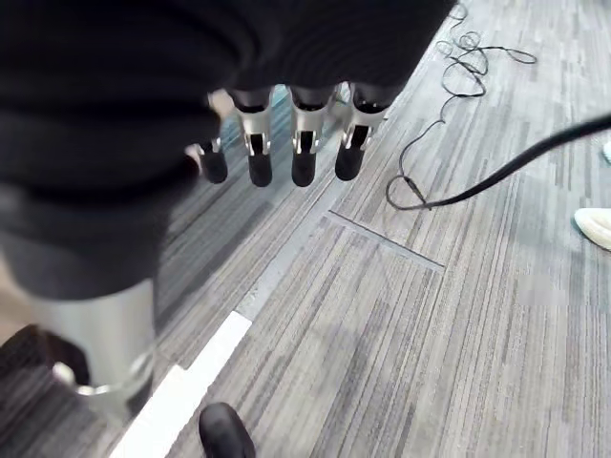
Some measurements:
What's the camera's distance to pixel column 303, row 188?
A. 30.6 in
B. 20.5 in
A. 30.6 in

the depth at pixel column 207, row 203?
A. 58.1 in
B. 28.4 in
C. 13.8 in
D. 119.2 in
B. 28.4 in

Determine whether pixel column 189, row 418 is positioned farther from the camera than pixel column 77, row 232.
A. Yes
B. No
A. Yes

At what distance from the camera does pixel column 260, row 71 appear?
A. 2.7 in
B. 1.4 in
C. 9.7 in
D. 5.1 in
A. 2.7 in

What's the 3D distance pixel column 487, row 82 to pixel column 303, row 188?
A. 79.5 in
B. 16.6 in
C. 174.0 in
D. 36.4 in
D. 36.4 in

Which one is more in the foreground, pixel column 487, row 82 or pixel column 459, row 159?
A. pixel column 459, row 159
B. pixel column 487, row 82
A. pixel column 459, row 159

